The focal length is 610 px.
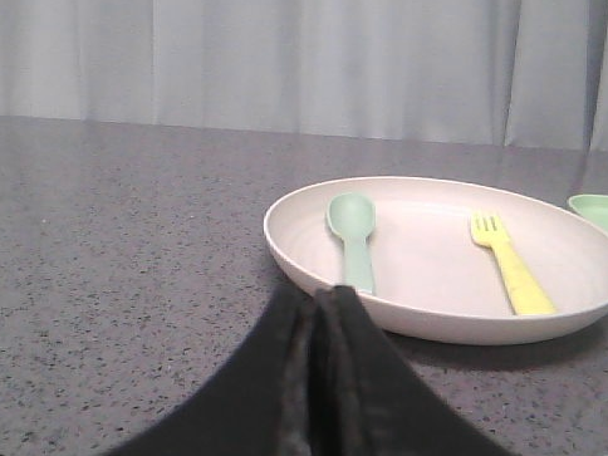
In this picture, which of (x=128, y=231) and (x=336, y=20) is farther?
(x=336, y=20)

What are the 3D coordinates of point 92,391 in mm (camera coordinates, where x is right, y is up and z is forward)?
(-92, -71, 278)

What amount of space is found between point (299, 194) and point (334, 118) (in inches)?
13.62

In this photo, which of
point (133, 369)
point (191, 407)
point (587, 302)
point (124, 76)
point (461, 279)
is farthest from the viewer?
point (124, 76)

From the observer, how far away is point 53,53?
0.751 metres

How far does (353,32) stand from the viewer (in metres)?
0.729

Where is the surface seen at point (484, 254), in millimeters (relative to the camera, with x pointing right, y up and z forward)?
(124, -18, 423)

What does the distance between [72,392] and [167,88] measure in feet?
1.792

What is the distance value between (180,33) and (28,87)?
0.204 meters

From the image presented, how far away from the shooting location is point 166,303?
35.3cm

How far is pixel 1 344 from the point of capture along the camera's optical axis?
1.016 feet

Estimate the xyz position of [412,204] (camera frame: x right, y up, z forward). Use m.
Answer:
(0.086, 0.019, 0.486)

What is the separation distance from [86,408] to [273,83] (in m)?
0.553

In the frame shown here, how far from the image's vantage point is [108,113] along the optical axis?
775 mm

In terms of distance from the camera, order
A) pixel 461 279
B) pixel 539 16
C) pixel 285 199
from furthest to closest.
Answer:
pixel 539 16
pixel 285 199
pixel 461 279

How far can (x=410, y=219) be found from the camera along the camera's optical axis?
18.52 inches

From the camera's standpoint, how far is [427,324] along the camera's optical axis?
0.974 feet

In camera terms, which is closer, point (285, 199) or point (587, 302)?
point (587, 302)

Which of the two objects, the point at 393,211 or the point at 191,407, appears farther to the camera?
the point at 393,211

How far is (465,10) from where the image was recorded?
0.711 meters

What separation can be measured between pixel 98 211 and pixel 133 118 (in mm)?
323

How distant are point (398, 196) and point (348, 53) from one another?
0.314 meters

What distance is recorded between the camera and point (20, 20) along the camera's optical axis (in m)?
0.739
